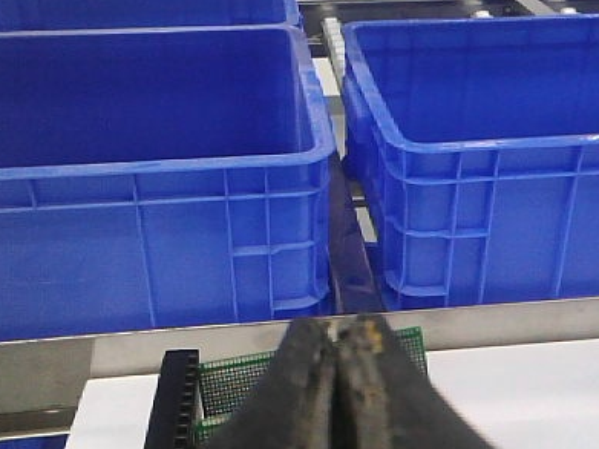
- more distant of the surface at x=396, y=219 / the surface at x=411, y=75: the surface at x=411, y=75
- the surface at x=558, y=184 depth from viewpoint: 56.2 cm
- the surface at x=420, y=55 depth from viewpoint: 81.2 cm
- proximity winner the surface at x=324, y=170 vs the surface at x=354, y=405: the surface at x=354, y=405
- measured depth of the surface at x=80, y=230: 55.4 cm
